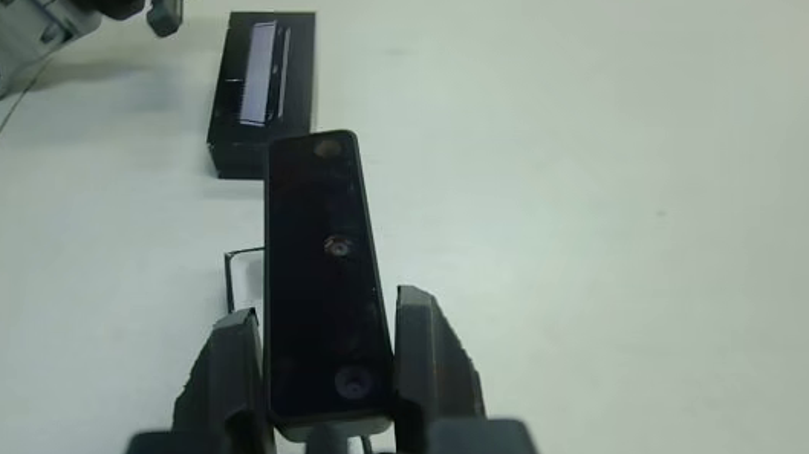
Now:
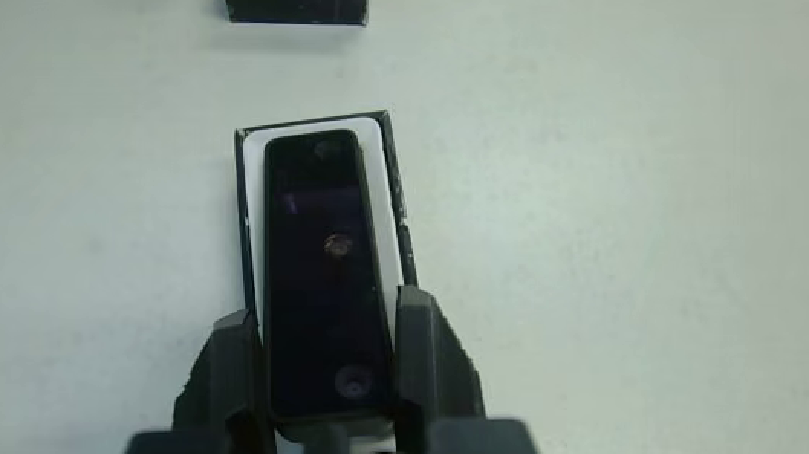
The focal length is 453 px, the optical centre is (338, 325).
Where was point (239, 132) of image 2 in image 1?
[227, 254]
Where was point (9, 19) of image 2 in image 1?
[52, 175]
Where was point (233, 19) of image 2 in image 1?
[220, 177]
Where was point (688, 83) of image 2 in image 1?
[534, 212]
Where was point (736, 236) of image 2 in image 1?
[573, 313]
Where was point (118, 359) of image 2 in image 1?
[132, 419]
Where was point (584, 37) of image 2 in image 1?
[462, 185]
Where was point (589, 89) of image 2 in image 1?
[466, 219]
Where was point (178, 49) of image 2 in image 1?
[179, 198]
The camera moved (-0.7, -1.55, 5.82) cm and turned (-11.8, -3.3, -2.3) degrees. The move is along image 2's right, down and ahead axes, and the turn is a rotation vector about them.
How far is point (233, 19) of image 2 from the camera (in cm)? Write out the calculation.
Same point in image 1: (220, 177)
Lens distortion: small
Without the rotation = (220, 177) rotated by (11.8, 3.3, 2.3) degrees = (246, 63)
Parallax in y = 63 - 19 = 44 px
Pixels from centre = 63 - 325 = -262 px
Depth = (focal length * move down - pixels from centre * move ahead) / parallax = (453 * (-1.55) - (-262) * 5.82) / 44 = (-702.15 - (-1524.84)) / 44 = 822.69 / 44 = 18.7 cm
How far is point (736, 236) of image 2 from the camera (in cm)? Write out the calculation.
Same point in image 1: (573, 313)
Lens distortion: small
Without the rotation = (573, 313) rotated by (11.8, 3.3, 2.3) degrees = (616, 226)
Parallax in x = 616 - 736 = -120 px
Pixels from centre = 616 - 338 = 278 px
Depth = (focal length * move right - pixels from centre * move ahead) / parallax = (453 * (-0.7) - 278 * 5.82) / (-120) = (-317.1 - 1617.96) / (-120) = -1935.06 / (-120) = 16.1 cm
